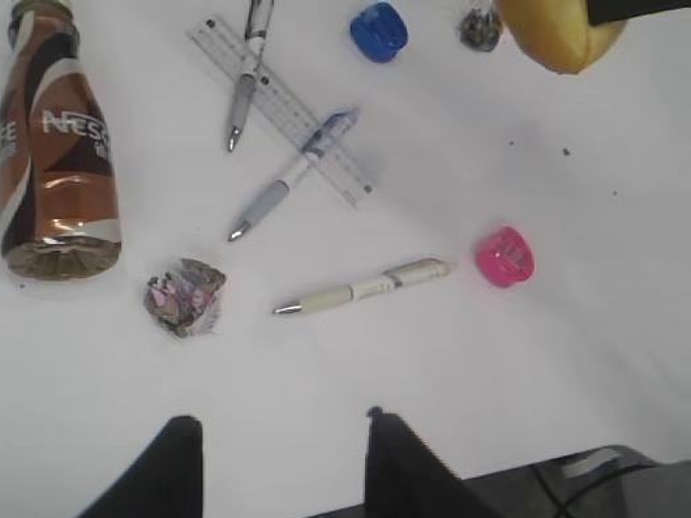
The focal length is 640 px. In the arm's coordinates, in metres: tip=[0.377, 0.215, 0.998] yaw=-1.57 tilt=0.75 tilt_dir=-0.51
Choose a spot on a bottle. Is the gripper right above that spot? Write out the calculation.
Bottle: pixel (55, 175)
Going straight down, the gripper lands at: (86, 464)
Error right in the picture ≈ -0.034 m
Error up in the picture ≈ 0.131 m
Picture right, in the arm's axes = (cos(yaw), sin(yaw)) = (cos(-1.57), sin(-1.57)) = (0.001, -1.000)
Picture up, in the arm's axes = (-sin(yaw), cos(yaw)) = (1.000, 0.001)
Move = error right × picture right + error up × picture up = -0.034 × (0.001, -1.000) + 0.131 × (1.000, 0.001) = (0.131, 0.034) m
Target = tip + move = (0.377, 0.215) + (0.131, 0.034) = (0.508, 0.249) m
Distance to move = √(0.131² + 0.034²) = 0.135 m
Lined up (within 0.02 m)? 0.135 ≥ 0.02, so no
